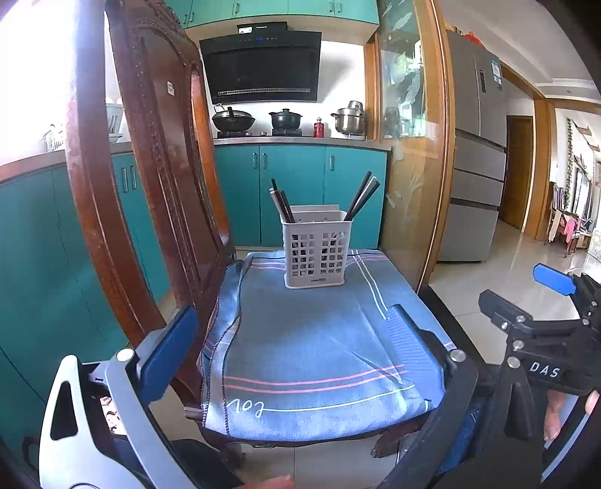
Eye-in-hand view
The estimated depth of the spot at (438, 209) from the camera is 0.86 meters.
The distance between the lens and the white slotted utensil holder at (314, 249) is 0.47 meters.
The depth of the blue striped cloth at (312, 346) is 0.34 meters.
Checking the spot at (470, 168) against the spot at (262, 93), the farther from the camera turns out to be the spot at (262, 93).
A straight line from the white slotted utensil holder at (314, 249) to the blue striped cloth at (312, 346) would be 0.20 meters long.
